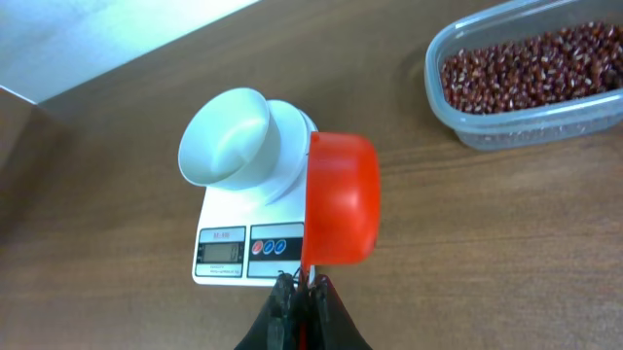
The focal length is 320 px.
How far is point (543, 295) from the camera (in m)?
0.233
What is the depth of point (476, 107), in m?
0.259
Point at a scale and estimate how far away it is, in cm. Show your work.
Location: (251, 218)
Endpoints: (230, 285), (254, 91)
Span in the image = √((254 - 230)² + (285 - 91)²) = 195 px
Real span ≈ 21.2 cm
Distance from the camera = focal length × real span / span in the image = 320 × 21.2 / 195 = 34.8 cm
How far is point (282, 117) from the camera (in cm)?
37.4
